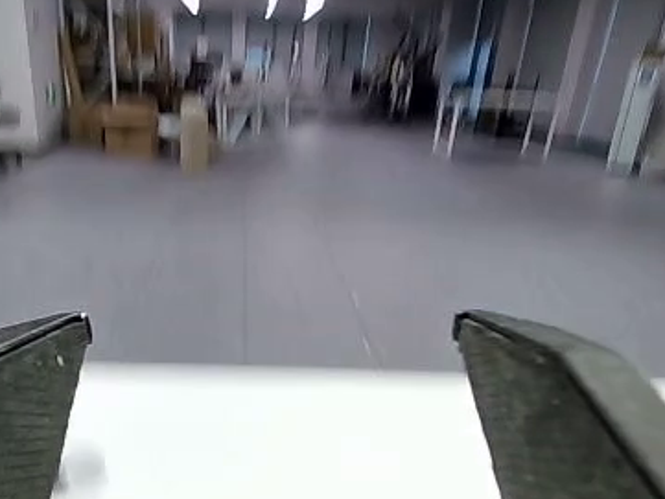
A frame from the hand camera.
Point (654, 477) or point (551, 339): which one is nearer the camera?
point (654, 477)
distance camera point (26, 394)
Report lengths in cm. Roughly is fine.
8
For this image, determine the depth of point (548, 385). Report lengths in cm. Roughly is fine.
7
